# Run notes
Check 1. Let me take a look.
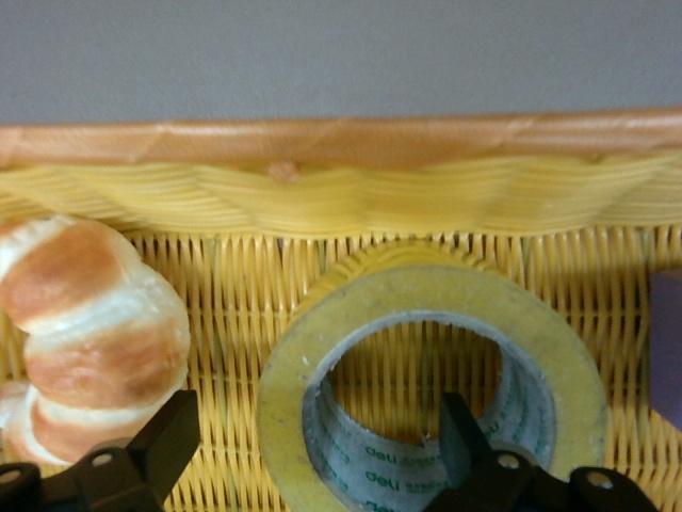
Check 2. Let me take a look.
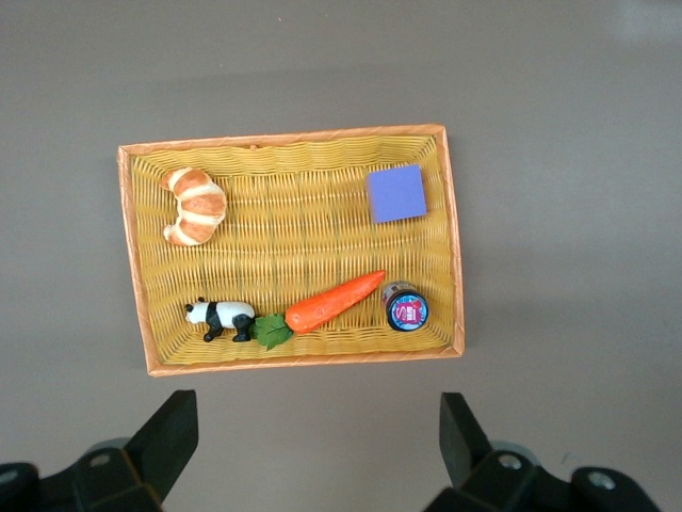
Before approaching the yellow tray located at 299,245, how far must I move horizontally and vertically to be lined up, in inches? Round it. left 2, up 2
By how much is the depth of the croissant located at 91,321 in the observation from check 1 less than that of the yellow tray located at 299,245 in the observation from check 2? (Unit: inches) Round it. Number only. 17
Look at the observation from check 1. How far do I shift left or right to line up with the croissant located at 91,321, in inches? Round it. left 3
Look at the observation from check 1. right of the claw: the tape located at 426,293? Yes.
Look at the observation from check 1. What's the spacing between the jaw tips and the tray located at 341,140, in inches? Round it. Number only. 4
